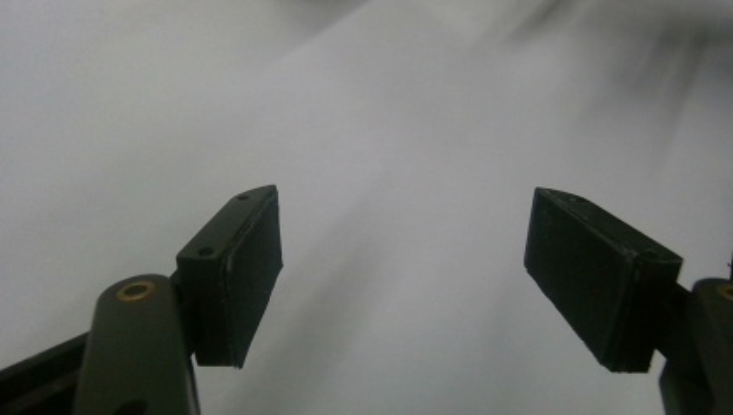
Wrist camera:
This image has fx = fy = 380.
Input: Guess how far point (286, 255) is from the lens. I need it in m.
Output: Approx. 0.16 metres
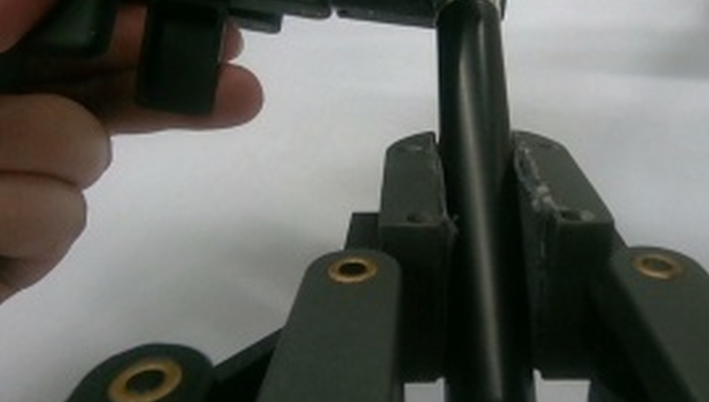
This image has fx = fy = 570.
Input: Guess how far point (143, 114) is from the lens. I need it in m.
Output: Approx. 0.17 metres
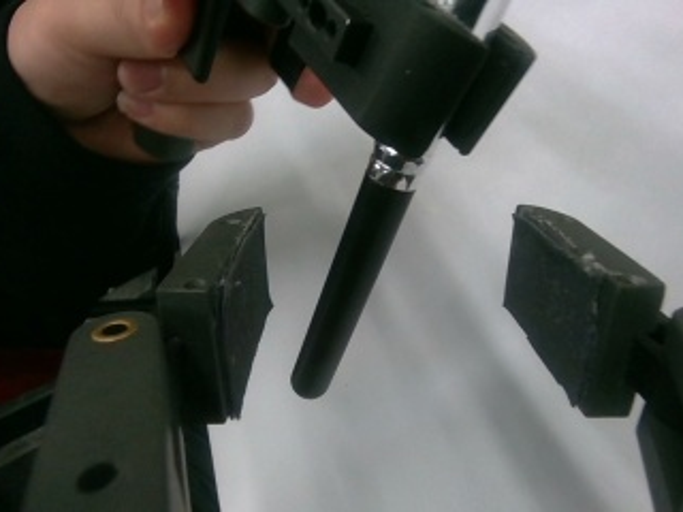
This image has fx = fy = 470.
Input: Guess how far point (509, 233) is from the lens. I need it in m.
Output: Approx. 0.19 metres
